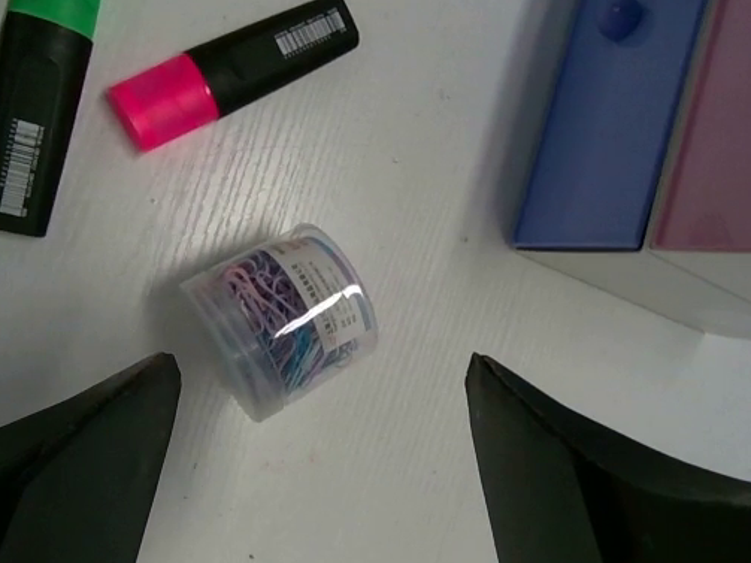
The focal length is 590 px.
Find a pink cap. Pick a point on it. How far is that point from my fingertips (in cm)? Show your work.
Where the fingertips would meet: at (320, 369), depth ≈ 14.9 cm
Pink cap: at (167, 100), depth ≈ 21.4 cm
Ahead = object depth - fingertip depth = 21.4 - 14.9 = 6.5 cm
Right of the fingertips ≈ -5.9 cm
Down from the fingertips ≈ -9.2 cm
Straight-line distance = √(ahead² + right² + down²) = √(6.5² + (-5.9)² + (-9.2)²) = 12.7 cm
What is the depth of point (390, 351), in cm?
28.0
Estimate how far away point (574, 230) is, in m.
0.263
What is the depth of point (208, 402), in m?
0.246
